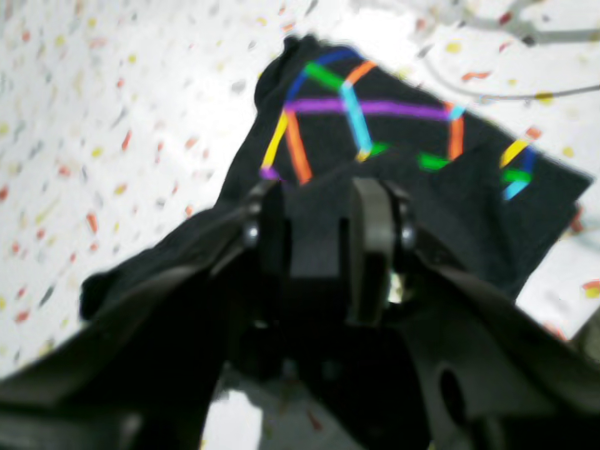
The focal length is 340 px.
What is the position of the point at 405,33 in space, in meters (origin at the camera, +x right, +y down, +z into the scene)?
(0.078, -0.141, 0.246)

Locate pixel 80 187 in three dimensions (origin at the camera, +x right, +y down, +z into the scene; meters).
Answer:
(-0.183, -0.032, 0.299)

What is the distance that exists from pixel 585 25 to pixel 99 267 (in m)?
0.383

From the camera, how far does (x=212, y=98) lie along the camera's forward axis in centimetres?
28.5

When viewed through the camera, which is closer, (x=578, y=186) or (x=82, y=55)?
(x=578, y=186)

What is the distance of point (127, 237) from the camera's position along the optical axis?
0.272m

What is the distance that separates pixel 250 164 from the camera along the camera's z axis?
24.1 centimetres

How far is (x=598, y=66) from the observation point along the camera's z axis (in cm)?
19.9

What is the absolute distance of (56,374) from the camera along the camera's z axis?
0.050 m

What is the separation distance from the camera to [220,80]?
0.942 ft

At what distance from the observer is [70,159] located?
31.1cm

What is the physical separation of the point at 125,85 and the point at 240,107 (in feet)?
0.402

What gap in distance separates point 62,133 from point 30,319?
0.536ft

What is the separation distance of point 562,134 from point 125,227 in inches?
12.25

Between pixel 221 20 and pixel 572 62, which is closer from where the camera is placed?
pixel 572 62

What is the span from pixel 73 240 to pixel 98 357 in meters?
0.276

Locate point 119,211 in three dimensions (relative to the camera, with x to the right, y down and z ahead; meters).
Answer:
(-0.143, -0.011, 0.281)

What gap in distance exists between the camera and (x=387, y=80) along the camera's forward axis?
0.224m

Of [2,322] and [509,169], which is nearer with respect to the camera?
[509,169]

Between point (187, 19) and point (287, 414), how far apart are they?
1.100 feet

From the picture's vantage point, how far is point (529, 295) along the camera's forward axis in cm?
18.2
